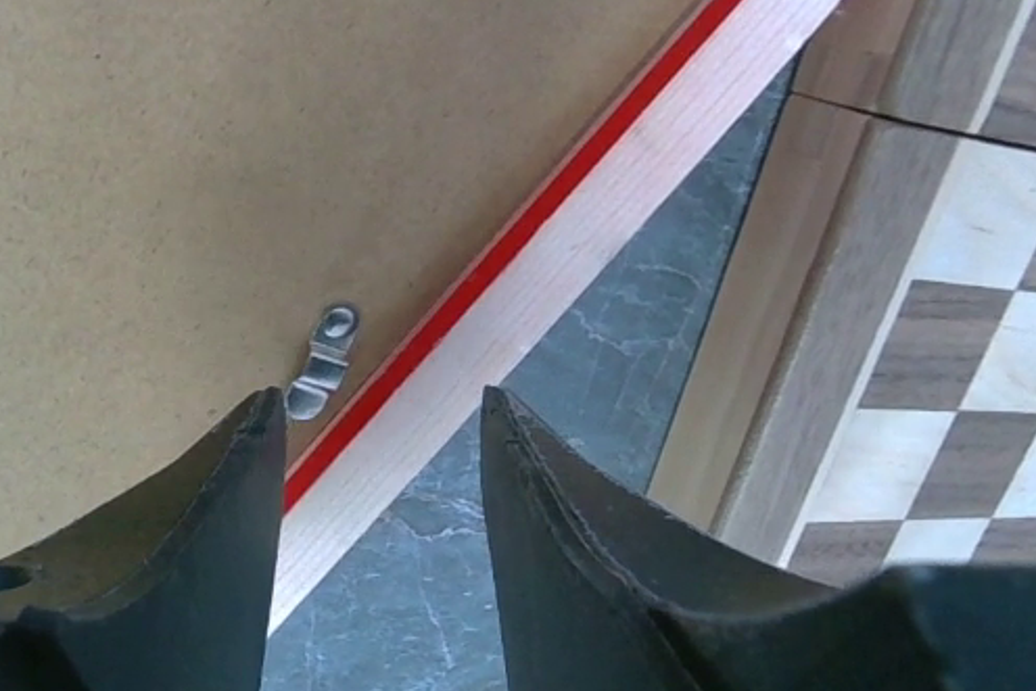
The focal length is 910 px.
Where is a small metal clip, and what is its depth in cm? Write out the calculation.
Pixel: (335, 335)
Endpoints: (300, 418), (350, 305)
Size in the image = sqrt((350 - 300)**2 + (418 - 305)**2) = 124 px
Real size ~ 2.3 cm
Depth = focal length * real size / size in the image = 910 * 2.3 / 124 = 16.9 cm
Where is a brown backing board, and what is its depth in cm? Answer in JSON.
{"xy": [13, 90], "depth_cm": 13.1}
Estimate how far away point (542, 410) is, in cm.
19.8
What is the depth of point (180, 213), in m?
0.147
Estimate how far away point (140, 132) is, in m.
0.139
